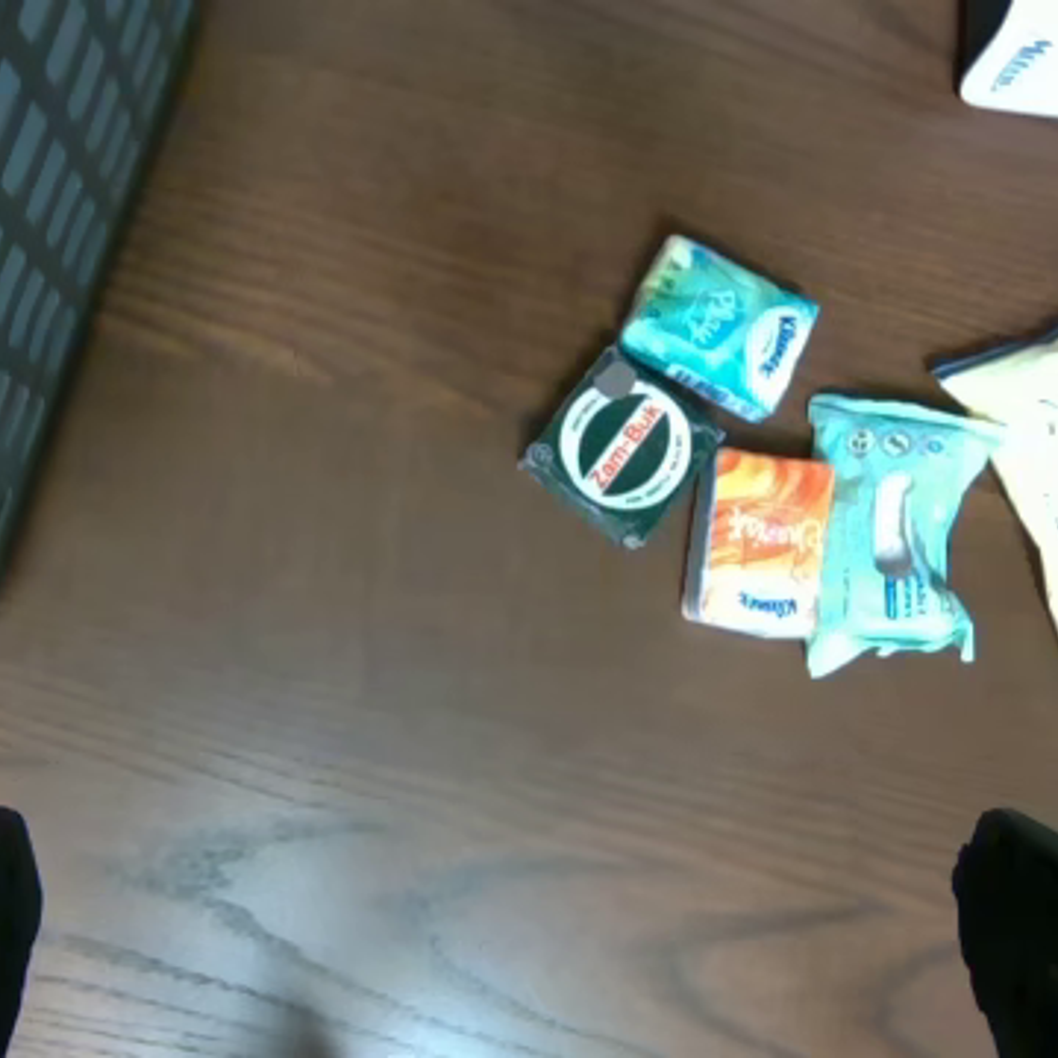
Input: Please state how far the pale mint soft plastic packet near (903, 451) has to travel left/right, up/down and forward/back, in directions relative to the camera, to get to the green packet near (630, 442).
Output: left by 11.6 cm / up by 0.4 cm / forward by 0.0 cm
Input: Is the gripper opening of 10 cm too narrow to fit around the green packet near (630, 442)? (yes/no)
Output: no
